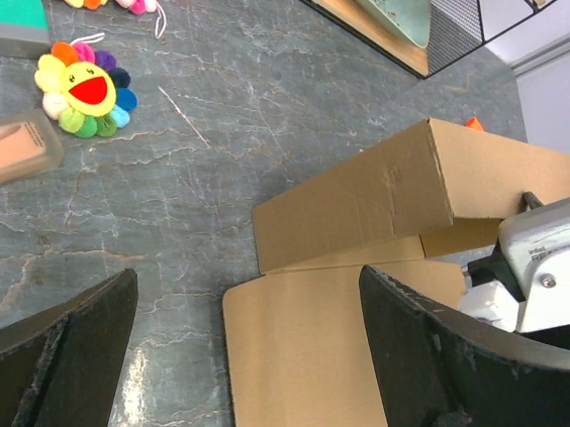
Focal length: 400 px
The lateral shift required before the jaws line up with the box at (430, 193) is 10.2 cm to the right.
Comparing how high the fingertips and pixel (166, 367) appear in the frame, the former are higher.
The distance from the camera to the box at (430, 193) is 22.3 cm.
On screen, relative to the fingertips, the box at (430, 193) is higher.
